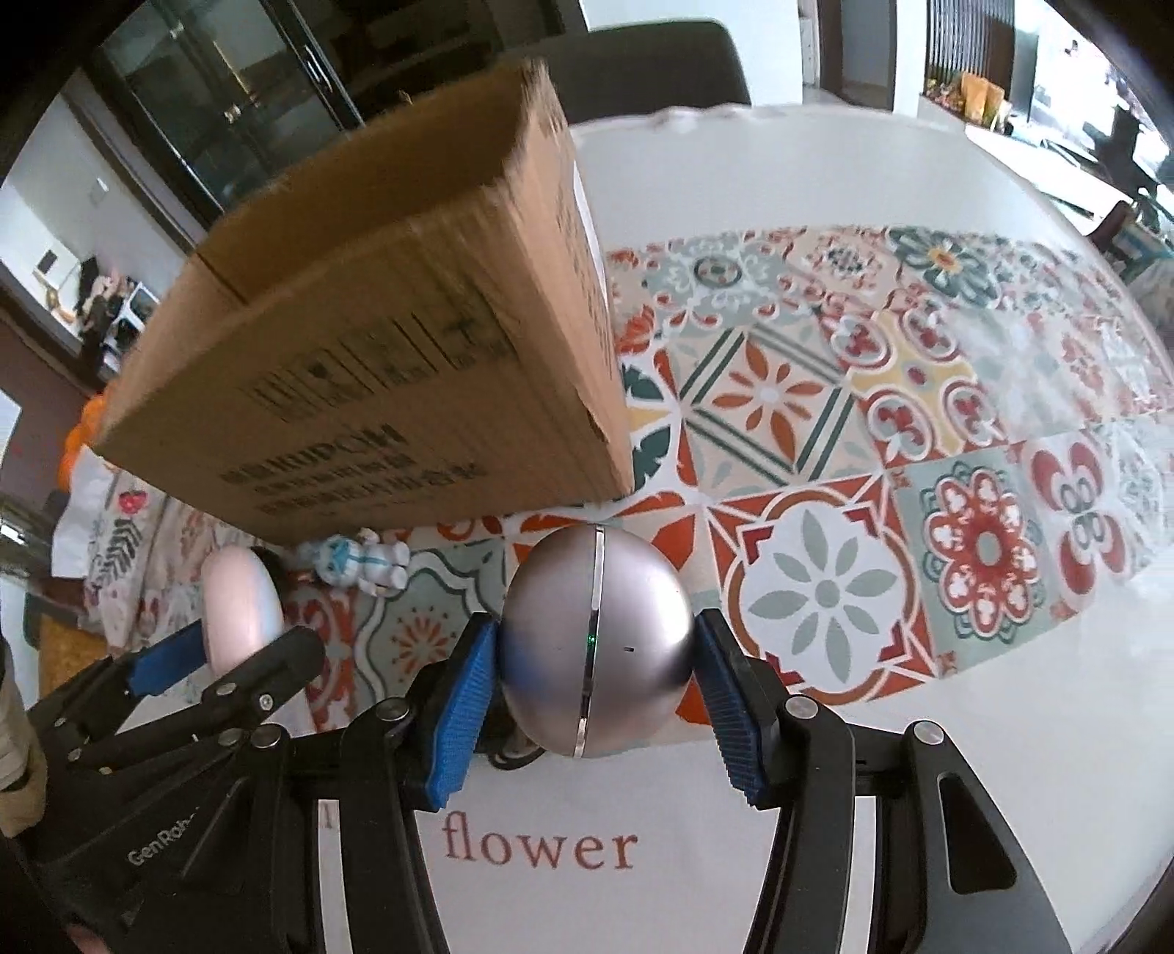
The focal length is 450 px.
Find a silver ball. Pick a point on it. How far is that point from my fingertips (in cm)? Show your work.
Where the fingertips would meet: at (597, 630), depth ≈ 12.9 cm
Silver ball: at (588, 684), depth ≈ 10.3 cm
Ahead = object depth − fingertip depth = 10.3 − 12.9 = -2.6 cm
Right of the fingertips ≈ -0.2 cm
Down from the fingertips ≈ 0.7 cm
Distance = √(ahead² + right² + down²) = √((-2.6)² + (-0.2)² + 0.7²) = 2.7 cm
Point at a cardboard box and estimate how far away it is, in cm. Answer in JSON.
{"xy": [381, 346], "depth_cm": 9.4}
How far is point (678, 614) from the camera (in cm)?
11.0
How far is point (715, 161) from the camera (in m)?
0.310
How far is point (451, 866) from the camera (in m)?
0.153
